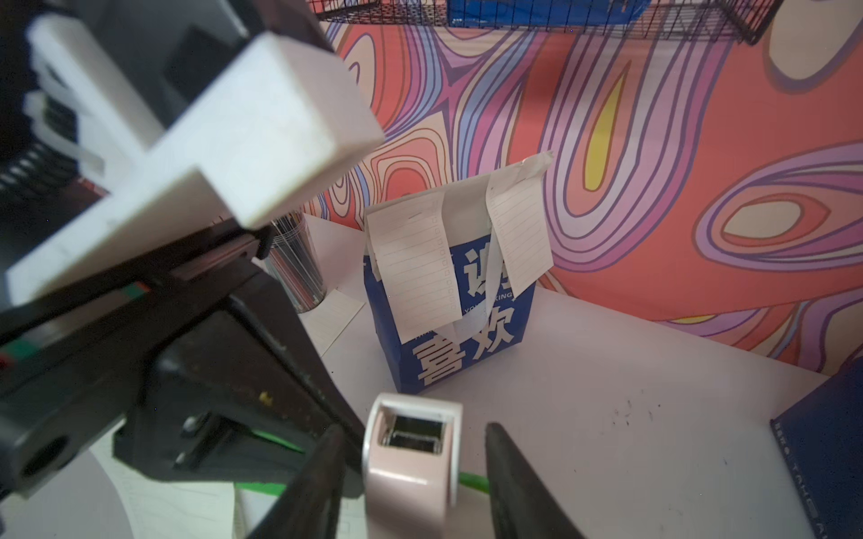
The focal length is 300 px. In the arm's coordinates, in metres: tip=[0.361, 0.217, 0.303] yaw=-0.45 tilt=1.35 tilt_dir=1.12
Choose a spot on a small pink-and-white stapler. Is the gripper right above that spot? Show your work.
Small pink-and-white stapler: pixel (411, 471)
Where the gripper would land: (419, 451)
Gap right in the image ≈ -0.003 m
Gap up in the image ≈ -0.006 m
Image right, in the arm's axes = (cos(yaw), sin(yaw)) = (cos(-0.45), sin(-0.45)) = (0.900, -0.435)
Image up, in the arm's axes = (-sin(yaw), cos(yaw)) = (0.435, 0.900)
Move = gap right * image right + gap up * image up = -0.003 * (0.900, -0.435) + (-0.006) * (0.435, 0.900) = (-0.005, -0.004) m
Target = tip + move = (0.361, 0.217) + (-0.005, -0.004) = (0.356, 0.213) m
Length of the move = sqrt((-0.005)^2 + (-0.004)^2) = 0.006 m
Lined up (within 0.02 m)? 0.006 < 0.02, so yes
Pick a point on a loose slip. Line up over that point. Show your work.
Loose slip: pixel (338, 317)
Where the gripper would land: (419, 451)
Gap right in the image ≈ -0.132 m
Gap up in the image ≈ 0.304 m
Image right, in the arm's axes = (cos(yaw), sin(yaw)) = (cos(-0.45), sin(-0.45)) = (0.900, -0.435)
Image up, in the arm's axes = (-sin(yaw), cos(yaw)) = (0.435, 0.900)
Move = gap right * image right + gap up * image up = -0.132 * (0.900, -0.435) + 0.304 * (0.435, 0.900) = (0.013, 0.331) m
Target = tip + move = (0.361, 0.217) + (0.013, 0.331) = (0.374, 0.548) m
Length of the move = sqrt(0.013^2 + 0.331^2) = 0.331 m
Lined up to begin with (within 0.02 m)? 0.331 >= 0.02, so no
